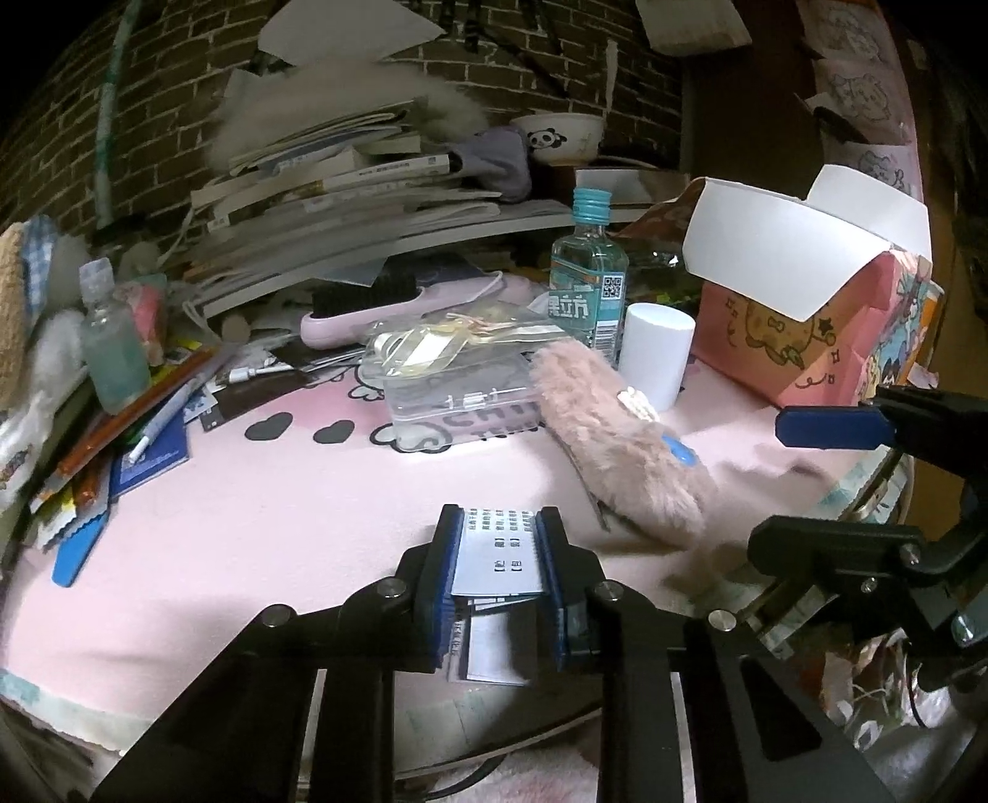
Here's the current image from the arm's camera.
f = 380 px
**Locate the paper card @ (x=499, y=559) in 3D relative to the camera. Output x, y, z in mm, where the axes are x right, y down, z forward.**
(2, 38, 100)

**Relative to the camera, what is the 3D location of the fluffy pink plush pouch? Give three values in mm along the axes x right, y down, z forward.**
(42, 13, 106)

